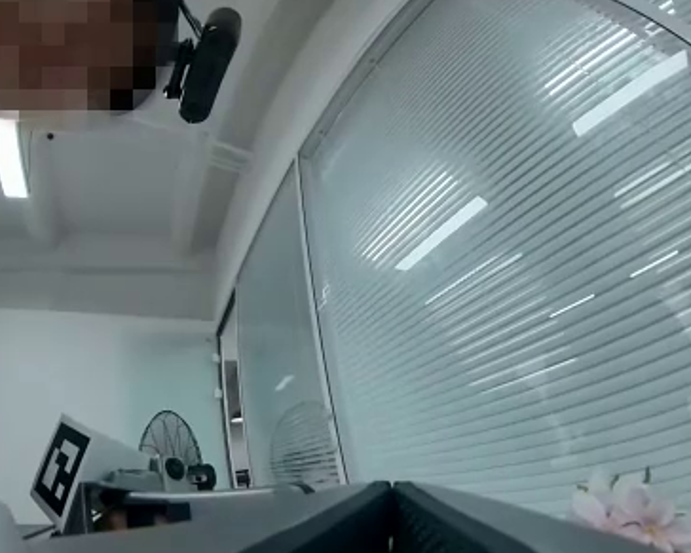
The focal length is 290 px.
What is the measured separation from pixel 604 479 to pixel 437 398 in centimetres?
37.0

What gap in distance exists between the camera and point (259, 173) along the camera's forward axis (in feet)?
6.452

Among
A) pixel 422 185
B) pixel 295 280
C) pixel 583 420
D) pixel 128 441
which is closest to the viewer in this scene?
pixel 583 420

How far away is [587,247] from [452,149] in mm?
370

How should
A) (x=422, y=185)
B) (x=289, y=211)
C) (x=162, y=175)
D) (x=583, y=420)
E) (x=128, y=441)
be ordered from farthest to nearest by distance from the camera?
(x=162, y=175) > (x=128, y=441) > (x=289, y=211) > (x=422, y=185) > (x=583, y=420)

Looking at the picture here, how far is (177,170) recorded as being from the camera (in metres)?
2.432

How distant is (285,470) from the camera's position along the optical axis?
97.9 centimetres

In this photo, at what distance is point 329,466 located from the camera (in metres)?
0.722

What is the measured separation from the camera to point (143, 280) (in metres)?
2.776

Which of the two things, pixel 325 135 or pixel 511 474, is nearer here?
pixel 511 474

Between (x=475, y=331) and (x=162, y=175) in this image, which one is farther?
(x=162, y=175)

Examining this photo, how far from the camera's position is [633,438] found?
0.708 ft

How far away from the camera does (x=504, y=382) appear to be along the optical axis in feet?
1.296

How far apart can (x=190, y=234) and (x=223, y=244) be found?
40.9 cm

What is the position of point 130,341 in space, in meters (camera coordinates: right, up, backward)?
(-2.028, -0.500, -2.361)

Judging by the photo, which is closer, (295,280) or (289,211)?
(295,280)

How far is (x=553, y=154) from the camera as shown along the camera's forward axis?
0.402 meters

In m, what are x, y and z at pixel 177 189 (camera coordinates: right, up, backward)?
(-1.518, 0.833, -2.508)

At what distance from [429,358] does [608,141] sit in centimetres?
49.3

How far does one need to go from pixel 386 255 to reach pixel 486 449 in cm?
49.3

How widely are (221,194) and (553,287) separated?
302.4cm

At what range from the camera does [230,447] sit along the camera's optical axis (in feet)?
7.190

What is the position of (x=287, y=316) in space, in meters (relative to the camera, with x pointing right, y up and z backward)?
(-0.233, -0.154, -1.140)
